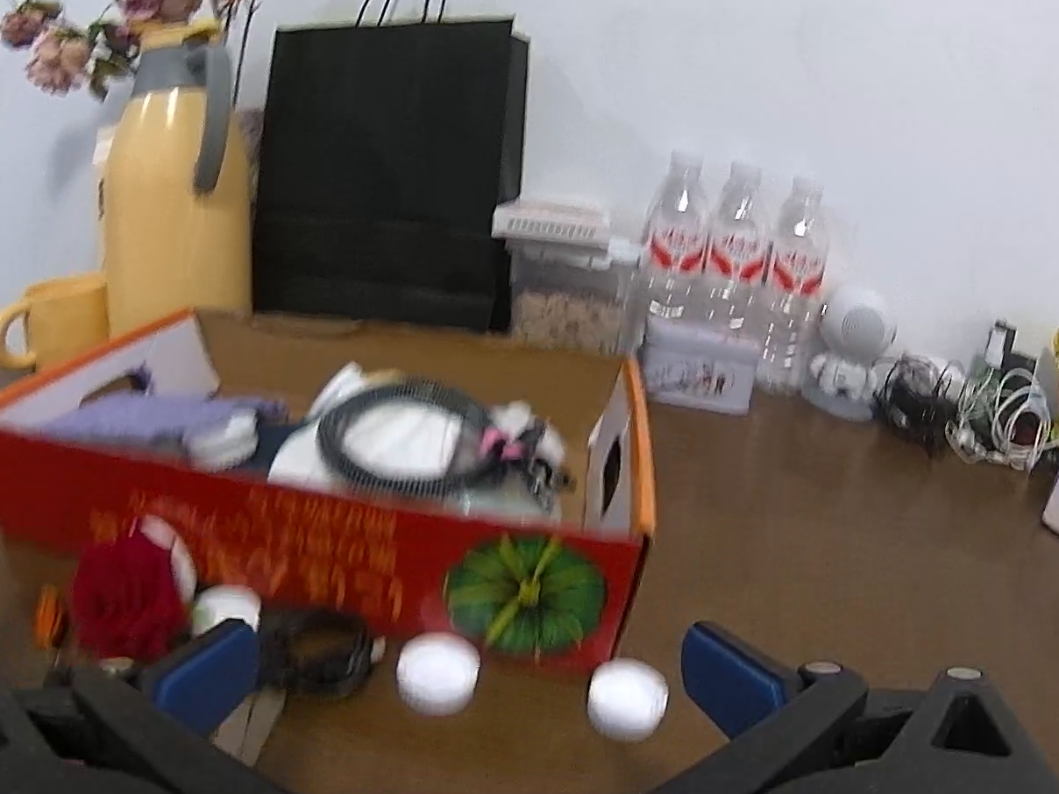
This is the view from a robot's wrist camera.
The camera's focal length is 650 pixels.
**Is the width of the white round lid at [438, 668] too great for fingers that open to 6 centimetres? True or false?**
false

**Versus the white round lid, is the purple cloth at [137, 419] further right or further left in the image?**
left

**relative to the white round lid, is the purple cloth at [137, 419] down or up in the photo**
up

